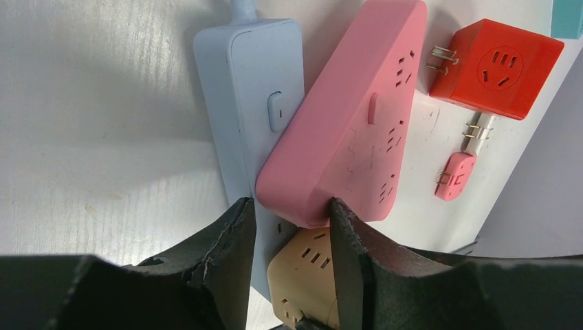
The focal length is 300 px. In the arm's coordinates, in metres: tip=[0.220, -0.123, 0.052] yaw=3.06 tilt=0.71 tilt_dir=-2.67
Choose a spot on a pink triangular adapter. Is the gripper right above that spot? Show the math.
Pink triangular adapter: pixel (358, 117)
Spot straight below the gripper: (287, 204)
Offset right in the picture ≈ 0.044 m
Offset up in the picture ≈ 0.038 m
Picture right, in the arm's axes = (cos(yaw), sin(yaw)) = (cos(3.06), sin(3.06)) = (-0.997, 0.082)
Picture up, in the arm's axes = (-sin(yaw), cos(yaw)) = (-0.082, -0.997)
Move = offset right × picture right + offset up × picture up = 0.044 × (-0.997, 0.082) + 0.038 × (-0.082, -0.997) = (-0.047, -0.034) m
Target = tip + move = (0.220, -0.123) + (-0.047, -0.034) = (0.173, -0.157) m
Length of the move = √((-0.047)² + (-0.034)²) = 0.058 m
Lined up (within 0.02 m)? 0.058 ≥ 0.02, so no
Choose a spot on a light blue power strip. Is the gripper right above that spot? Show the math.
Light blue power strip: pixel (248, 76)
Spot straight below the gripper: (287, 204)
Offset right in the picture ≈ -0.007 m
Offset up in the picture ≈ 0.061 m
Picture right, in the arm's axes = (cos(yaw), sin(yaw)) = (cos(3.06), sin(3.06)) = (-0.997, 0.082)
Picture up, in the arm's axes = (-sin(yaw), cos(yaw)) = (-0.082, -0.997)
Move = offset right × picture right + offset up × picture up = -0.007 × (-0.997, 0.082) + 0.061 × (-0.082, -0.997) = (0.002, -0.061) m
Target = tip + move = (0.220, -0.123) + (0.002, -0.061) = (0.222, -0.184) m
Length of the move = √(0.002² + (-0.061)²) = 0.061 m
Lined up (within 0.02 m)? 0.061 ≥ 0.02, so no
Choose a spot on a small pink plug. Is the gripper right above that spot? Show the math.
Small pink plug: pixel (455, 175)
Spot straight below the gripper: (287, 204)
Offset right in the picture ≈ 0.330 m
Offset up in the picture ≈ -0.130 m (measured parallel to the ground, though from here the point appears above the landing spot)
Picture right, in the arm's axes = (cos(yaw), sin(yaw)) = (cos(3.06), sin(3.06)) = (-0.997, 0.082)
Picture up, in the arm's axes = (-sin(yaw), cos(yaw)) = (-0.082, -0.997)
Move = offset right × picture right + offset up × picture up = 0.330 × (-0.997, 0.082) + (-0.130) × (-0.082, -0.997) = (-0.318, 0.157) m
Target = tip + move = (0.220, -0.123) + (-0.318, 0.157) = (-0.098, 0.034) m
Length of the move = √((-0.318)² + 0.157²) = 0.355 m
Lined up (within 0.02 m)? 0.355 ≥ 0.02, so no
